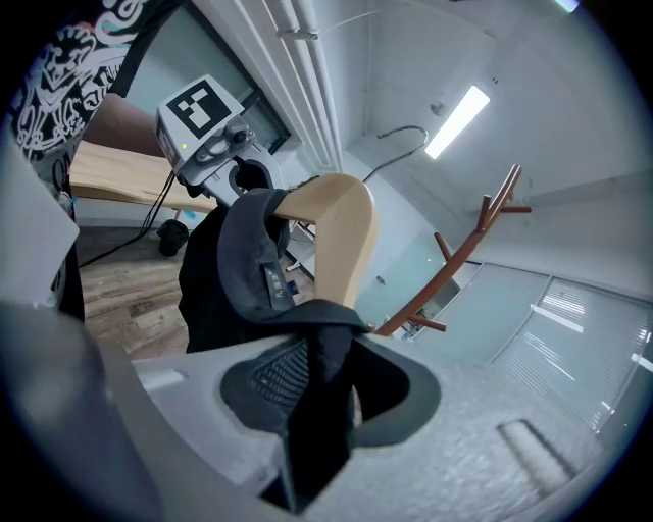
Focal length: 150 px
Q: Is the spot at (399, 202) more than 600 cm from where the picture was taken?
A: no
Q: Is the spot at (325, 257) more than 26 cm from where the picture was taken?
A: no
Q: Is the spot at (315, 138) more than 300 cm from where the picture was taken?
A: no
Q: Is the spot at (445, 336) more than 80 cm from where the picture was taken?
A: yes
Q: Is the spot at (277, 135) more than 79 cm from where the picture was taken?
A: yes
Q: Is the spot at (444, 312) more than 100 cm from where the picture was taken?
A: yes
